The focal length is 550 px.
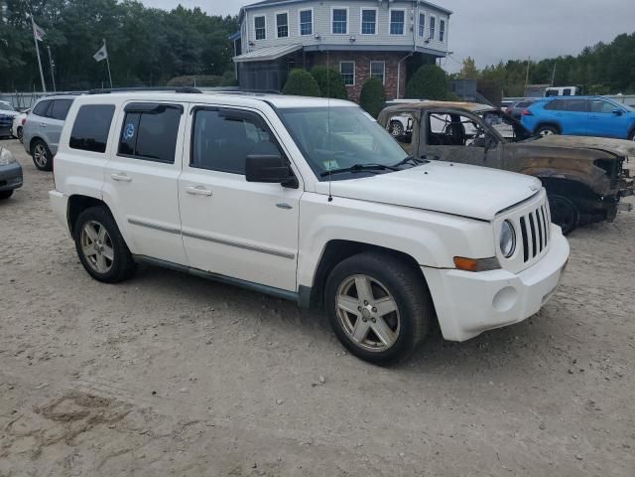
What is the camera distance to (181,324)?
4664 millimetres

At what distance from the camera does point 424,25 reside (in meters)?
37.8

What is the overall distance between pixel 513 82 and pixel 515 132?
7128 cm

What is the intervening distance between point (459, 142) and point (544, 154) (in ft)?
4.22

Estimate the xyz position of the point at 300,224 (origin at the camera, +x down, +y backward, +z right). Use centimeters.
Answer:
(-10, -395, -13)

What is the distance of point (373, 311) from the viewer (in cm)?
381

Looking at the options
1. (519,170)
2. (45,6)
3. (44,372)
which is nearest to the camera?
(44,372)

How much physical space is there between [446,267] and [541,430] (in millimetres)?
1092

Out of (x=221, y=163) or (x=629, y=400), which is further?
(x=221, y=163)

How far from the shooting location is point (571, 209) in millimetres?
7363

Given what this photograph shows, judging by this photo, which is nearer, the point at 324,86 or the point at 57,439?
the point at 57,439

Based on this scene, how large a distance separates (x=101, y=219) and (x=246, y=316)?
1.75 m

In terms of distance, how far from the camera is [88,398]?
356cm

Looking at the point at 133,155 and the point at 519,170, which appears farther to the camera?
the point at 519,170

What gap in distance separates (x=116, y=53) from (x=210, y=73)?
54.4 ft

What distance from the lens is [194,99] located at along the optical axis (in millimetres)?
4566

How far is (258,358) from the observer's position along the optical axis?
4.09 meters

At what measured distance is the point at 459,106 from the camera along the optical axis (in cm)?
815

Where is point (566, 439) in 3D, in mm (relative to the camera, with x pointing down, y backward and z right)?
(1152, -3145, 1426)

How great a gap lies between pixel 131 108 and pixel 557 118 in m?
16.2

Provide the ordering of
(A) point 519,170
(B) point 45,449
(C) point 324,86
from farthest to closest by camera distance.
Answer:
(C) point 324,86 > (A) point 519,170 > (B) point 45,449

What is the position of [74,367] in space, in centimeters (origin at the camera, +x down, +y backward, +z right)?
(93, -396, -175)

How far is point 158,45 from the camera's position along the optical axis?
213ft
